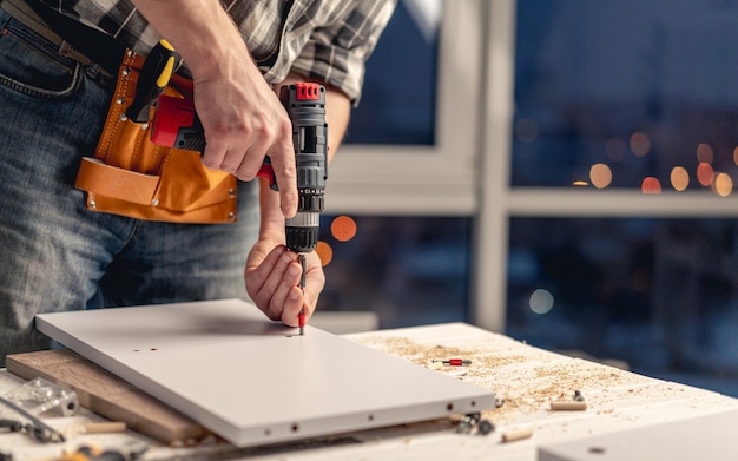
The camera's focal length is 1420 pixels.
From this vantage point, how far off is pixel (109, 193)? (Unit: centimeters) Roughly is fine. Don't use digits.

One hundred sixty-four centimetres

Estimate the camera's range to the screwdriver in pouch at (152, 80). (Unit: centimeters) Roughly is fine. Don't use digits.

One hundred fifty-one centimetres

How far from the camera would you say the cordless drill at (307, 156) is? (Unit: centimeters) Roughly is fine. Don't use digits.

One hundred fifty-three centimetres

